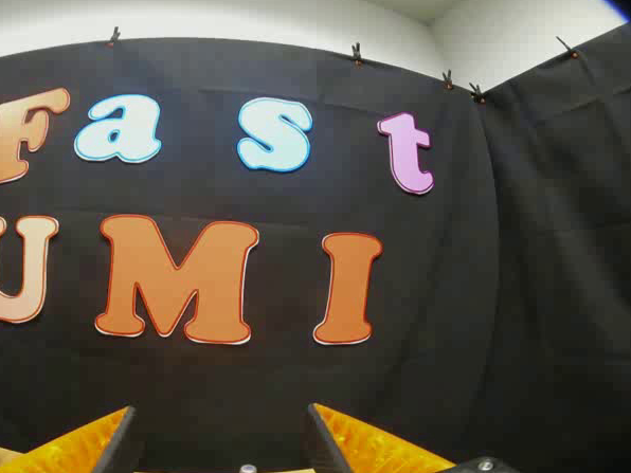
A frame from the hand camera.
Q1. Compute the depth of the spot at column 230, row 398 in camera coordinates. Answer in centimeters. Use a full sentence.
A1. The spot at column 230, row 398 has a depth from the camera of 73.9cm.

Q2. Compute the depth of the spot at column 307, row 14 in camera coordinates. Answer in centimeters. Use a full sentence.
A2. The spot at column 307, row 14 has a depth from the camera of 108.4cm.

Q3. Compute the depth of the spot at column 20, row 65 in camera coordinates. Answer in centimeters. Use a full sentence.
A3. The spot at column 20, row 65 has a depth from the camera of 67.7cm.

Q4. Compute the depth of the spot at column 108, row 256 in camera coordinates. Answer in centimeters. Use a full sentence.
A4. The spot at column 108, row 256 has a depth from the camera of 69.3cm.

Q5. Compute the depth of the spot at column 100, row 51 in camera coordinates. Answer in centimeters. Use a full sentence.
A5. The spot at column 100, row 51 has a depth from the camera of 76.5cm.

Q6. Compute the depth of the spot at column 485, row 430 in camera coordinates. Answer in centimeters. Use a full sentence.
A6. The spot at column 485, row 430 has a depth from the camera of 84.4cm.

